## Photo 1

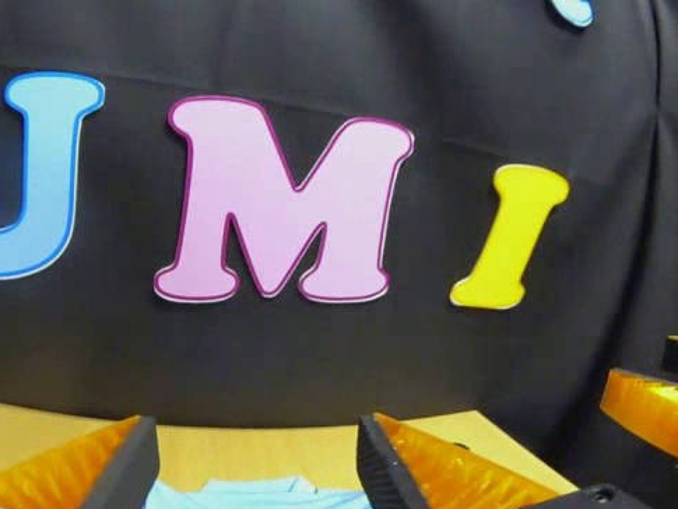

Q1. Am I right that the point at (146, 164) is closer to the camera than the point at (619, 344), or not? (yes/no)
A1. yes

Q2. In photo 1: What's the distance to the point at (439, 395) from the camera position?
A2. The point at (439, 395) sits about 0.836 metres away.

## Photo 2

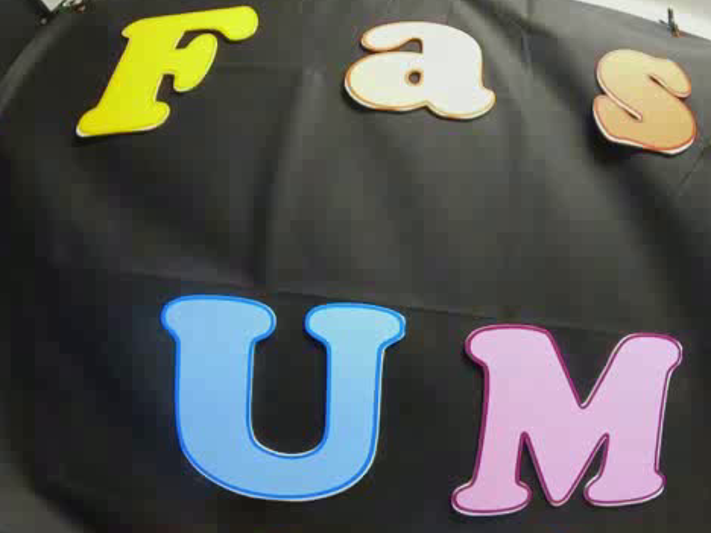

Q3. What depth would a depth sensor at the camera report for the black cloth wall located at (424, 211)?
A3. Maybe 0.670 metres.

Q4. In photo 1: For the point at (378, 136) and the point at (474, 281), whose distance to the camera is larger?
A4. The point at (474, 281) is further away.

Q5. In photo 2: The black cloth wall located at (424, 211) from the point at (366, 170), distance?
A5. Best guess: 0.107 metres.

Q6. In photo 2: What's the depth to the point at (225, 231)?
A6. I'd say 0.647 metres.

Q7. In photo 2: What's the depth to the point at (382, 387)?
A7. Estimated at 0.615 metres.

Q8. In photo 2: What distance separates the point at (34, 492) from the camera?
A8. Maybe 0.565 metres.

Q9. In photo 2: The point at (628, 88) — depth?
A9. That's 0.708 metres.

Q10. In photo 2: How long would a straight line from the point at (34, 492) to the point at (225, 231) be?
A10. My estimate is 0.560 metres.

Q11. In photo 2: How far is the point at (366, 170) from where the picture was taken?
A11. Maybe 0.683 metres.

